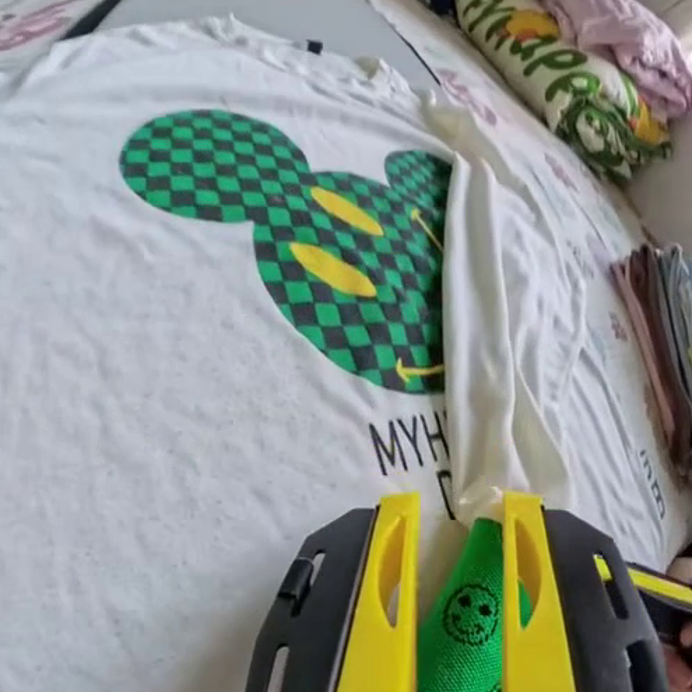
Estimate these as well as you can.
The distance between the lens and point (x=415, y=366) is 31.9 cm.
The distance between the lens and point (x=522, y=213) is 55.5 cm.
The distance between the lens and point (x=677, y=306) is 68.6 cm.
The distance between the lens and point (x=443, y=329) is 35.8 cm.
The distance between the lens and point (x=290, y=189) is 36.3 cm.
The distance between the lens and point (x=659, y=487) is 48.0 cm.
